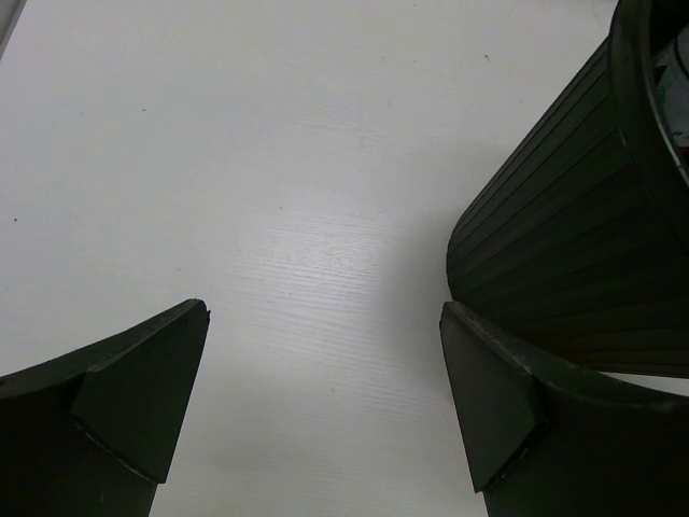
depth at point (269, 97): 44.5cm
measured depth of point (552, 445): 7.2cm
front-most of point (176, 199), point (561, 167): point (561, 167)
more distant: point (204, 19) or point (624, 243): point (204, 19)
